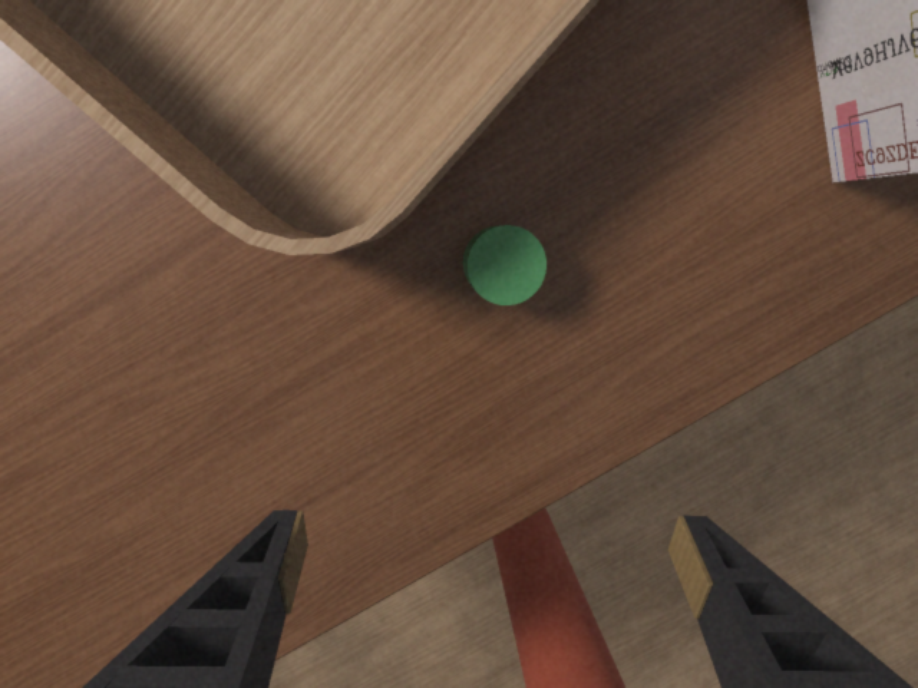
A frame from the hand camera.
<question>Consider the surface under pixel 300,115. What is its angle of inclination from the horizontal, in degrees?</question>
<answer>0 degrees.</answer>
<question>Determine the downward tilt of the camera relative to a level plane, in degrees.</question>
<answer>78 degrees.</answer>
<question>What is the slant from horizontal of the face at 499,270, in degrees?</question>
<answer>0 degrees.</answer>
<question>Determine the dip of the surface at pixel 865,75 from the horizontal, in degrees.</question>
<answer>90 degrees.</answer>
